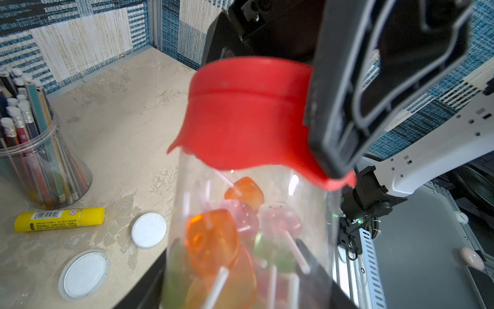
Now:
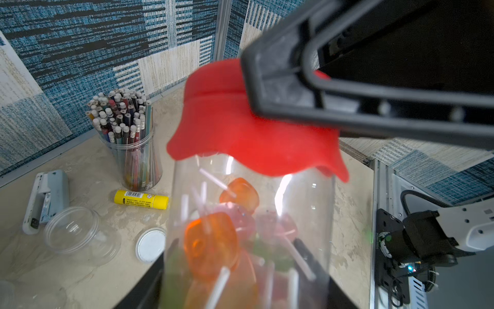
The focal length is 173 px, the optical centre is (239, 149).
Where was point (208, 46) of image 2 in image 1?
[140, 18]
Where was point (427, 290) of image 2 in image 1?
[373, 237]
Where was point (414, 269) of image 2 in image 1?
[362, 222]
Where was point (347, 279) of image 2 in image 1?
hidden
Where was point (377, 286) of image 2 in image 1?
[337, 246]
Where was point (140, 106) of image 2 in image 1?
[20, 88]
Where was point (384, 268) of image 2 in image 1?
[340, 228]
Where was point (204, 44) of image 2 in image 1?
[134, 14]
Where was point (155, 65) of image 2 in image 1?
[63, 39]
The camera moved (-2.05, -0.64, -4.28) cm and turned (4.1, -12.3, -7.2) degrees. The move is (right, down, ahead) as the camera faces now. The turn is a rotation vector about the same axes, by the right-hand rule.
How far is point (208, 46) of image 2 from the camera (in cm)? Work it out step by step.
In image 1: (140, 18)
Lens distortion: small, but non-square pixels can throw off triangulation
Estimated depth ≈ 68.1 cm
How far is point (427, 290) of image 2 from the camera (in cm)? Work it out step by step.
In image 1: (373, 237)
Lens distortion: small, but non-square pixels can throw off triangulation
Estimated depth ≈ 39.2 cm
